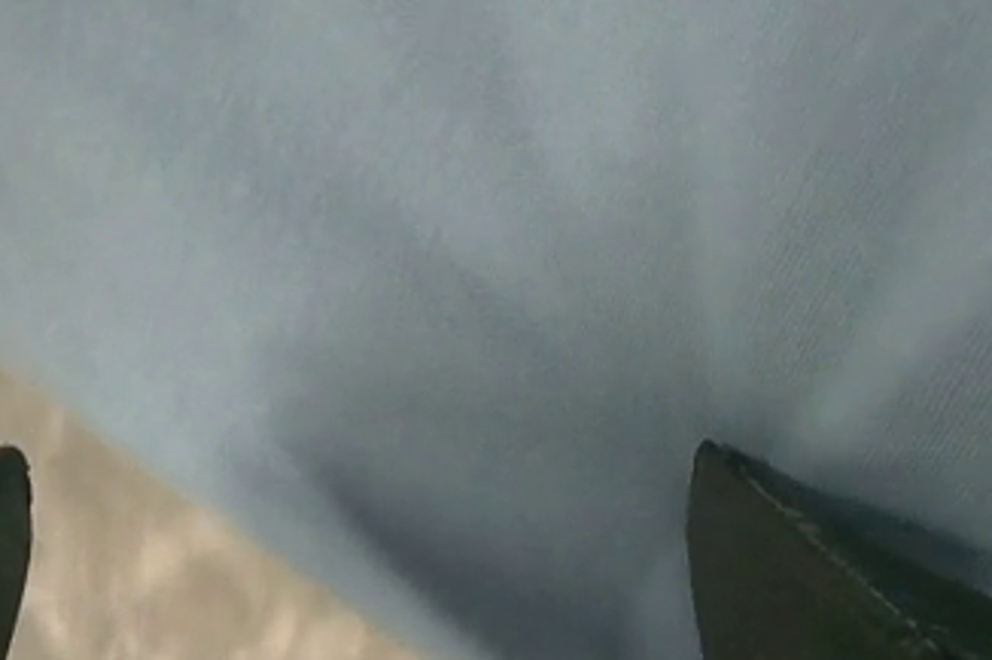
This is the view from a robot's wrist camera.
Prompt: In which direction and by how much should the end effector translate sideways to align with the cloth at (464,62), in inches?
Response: 0.6 to the right

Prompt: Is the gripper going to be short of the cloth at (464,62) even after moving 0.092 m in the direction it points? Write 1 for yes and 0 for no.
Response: 0

